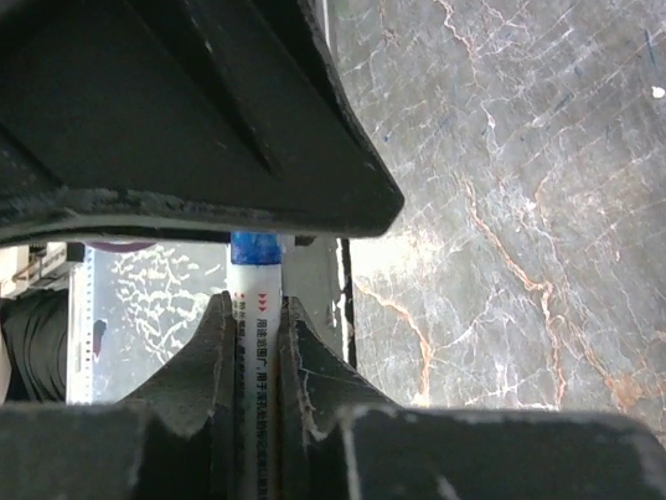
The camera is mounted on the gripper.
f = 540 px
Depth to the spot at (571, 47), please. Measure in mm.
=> 225 mm
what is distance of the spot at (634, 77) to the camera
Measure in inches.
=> 8 in
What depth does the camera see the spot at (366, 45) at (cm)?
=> 31 cm
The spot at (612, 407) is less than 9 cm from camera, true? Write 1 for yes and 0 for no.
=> 0
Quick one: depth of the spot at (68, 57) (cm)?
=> 8 cm
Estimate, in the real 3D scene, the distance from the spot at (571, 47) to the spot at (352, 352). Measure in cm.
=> 18 cm
